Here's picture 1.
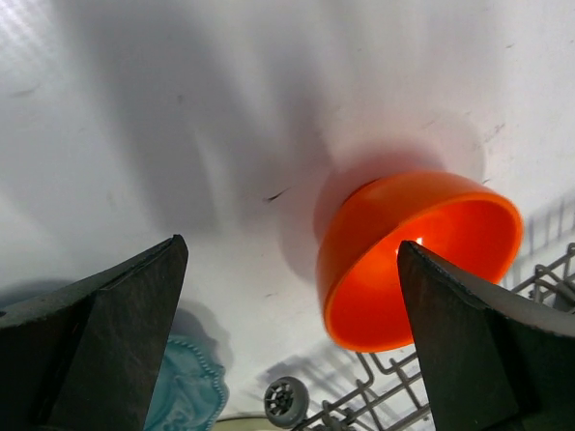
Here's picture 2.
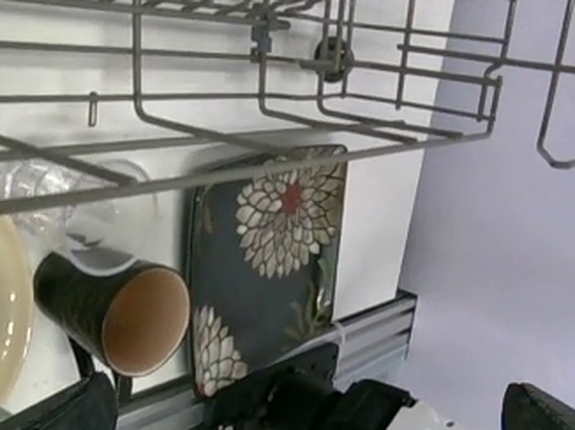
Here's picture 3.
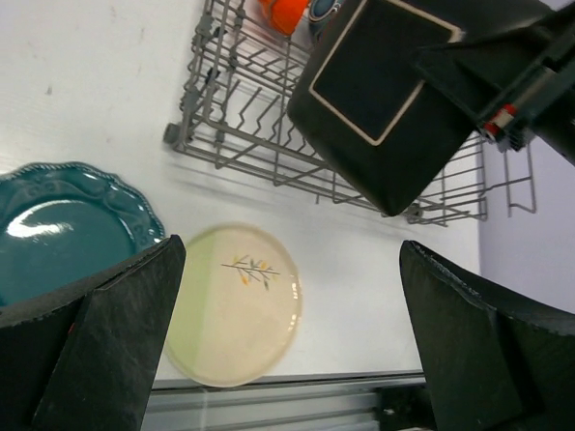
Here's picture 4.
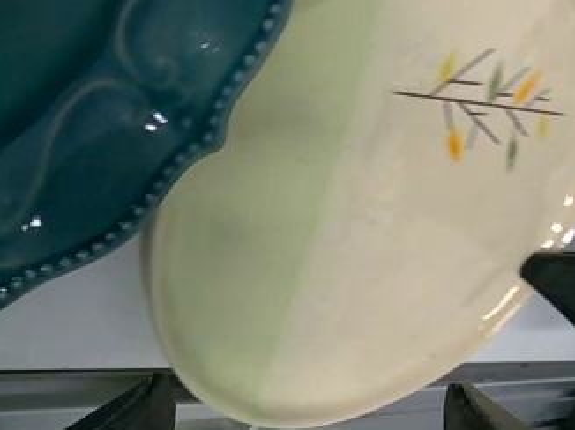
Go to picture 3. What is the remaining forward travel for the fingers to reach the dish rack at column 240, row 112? Approx. 373 mm.
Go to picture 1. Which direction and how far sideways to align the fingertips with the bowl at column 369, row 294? Right 43 mm.
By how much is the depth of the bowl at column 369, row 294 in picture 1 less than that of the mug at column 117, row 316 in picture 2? 167 mm.
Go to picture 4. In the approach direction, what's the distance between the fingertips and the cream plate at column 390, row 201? Approx. 119 mm.
